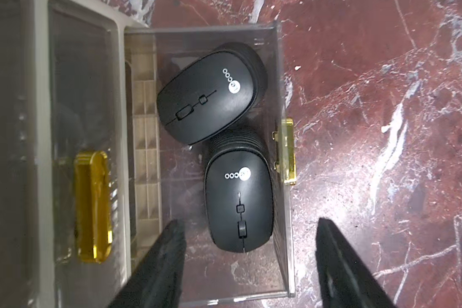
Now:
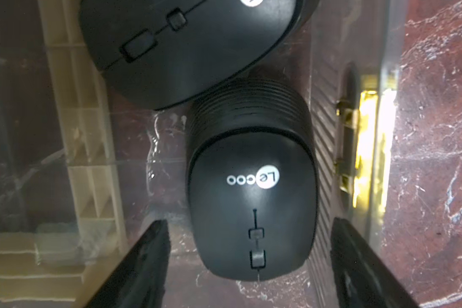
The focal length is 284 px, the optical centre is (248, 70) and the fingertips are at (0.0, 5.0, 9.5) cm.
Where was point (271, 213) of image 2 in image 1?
[248, 195]
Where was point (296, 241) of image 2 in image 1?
[263, 218]
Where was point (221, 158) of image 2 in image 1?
[222, 164]
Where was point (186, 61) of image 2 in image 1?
[206, 118]
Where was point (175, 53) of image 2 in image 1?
[201, 115]
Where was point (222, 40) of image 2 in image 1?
[222, 108]
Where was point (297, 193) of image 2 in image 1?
[261, 185]
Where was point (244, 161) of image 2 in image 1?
[233, 165]
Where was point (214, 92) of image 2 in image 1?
[218, 134]
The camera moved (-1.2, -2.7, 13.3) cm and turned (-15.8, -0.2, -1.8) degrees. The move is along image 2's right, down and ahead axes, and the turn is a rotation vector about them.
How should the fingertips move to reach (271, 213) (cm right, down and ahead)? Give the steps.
In image 1: (248, 195)
Lens distortion: small
Without the rotation = (248, 195) rotated by (15.8, 0.2, 1.8) degrees = (247, 110)
Shift in y = 110 - 213 = -103 px
Pixels from centre = 110 - 70 = 40 px
Depth = (focal length × move down - pixels from centre × move ahead) / shift = (284 × (-2.7) - 40 × 13.3) / (-103) = (-766.8 - 532) / (-103) = -1298.8 / (-103) = 12.6 cm
Right of the camera ≈ 1.0 cm
Down from the camera ≈ 5.9 cm
From the fingertips = (right, down, depth) - fingertips = (1.0, 5.9, 12.6) - (0.0, 5.0, 9.5) = (1.0, 0.9, 3.1) cm
Between the fingers? no
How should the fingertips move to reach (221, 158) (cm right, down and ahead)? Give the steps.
In image 1: (222, 164)
Lens distortion: small, but non-square pixels can throw off triangulation
Depth ≈ 11.1 cm
Right of the camera ≈ -1.1 cm
Down from the camera ≈ 3.2 cm
From the fingertips = (right, down, depth) - fingertips = (-1.1, 3.2, 11.1) - (0.0, 5.0, 9.5) = (-1.1, -1.8, 1.6) cm
Between the fingers? no
